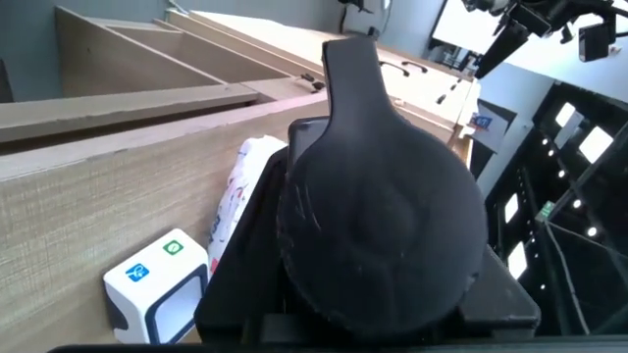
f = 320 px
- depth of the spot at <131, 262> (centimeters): 32.8
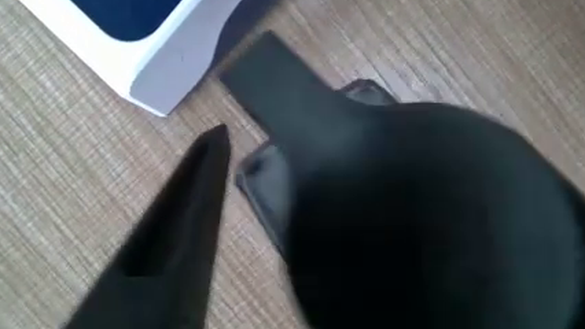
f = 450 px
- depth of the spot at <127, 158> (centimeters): 17.7
